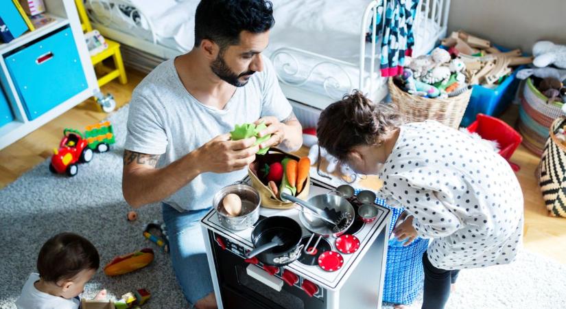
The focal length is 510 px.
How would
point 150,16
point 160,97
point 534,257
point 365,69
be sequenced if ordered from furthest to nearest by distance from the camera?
1. point 150,16
2. point 365,69
3. point 534,257
4. point 160,97

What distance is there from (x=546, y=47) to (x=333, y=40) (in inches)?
39.3

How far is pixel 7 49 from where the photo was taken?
88.4 inches

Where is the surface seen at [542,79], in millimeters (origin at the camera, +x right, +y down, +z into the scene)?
(1203, -345, 2385)

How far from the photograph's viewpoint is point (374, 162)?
1.32m

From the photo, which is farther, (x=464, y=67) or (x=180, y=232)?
(x=464, y=67)

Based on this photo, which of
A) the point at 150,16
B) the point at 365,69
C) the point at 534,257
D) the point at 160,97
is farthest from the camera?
the point at 150,16

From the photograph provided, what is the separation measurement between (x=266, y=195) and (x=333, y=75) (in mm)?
1034

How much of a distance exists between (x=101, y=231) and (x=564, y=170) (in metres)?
1.83

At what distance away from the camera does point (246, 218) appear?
4.10 ft

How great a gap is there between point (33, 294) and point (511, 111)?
232 centimetres

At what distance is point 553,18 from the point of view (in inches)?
96.9

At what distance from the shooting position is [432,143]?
4.05 ft

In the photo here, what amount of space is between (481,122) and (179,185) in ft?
5.13

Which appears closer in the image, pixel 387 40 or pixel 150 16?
pixel 387 40

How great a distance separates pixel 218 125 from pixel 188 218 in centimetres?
35

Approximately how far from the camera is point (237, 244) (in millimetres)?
1263

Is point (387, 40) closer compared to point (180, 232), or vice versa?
point (180, 232)

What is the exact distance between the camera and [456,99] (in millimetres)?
2248

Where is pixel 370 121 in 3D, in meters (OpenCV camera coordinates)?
(0.21, -0.08, 1.25)

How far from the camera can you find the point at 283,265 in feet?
3.83

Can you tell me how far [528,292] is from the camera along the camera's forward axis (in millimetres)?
1778

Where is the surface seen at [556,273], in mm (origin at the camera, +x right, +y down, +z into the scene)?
(974, 424, 1829)
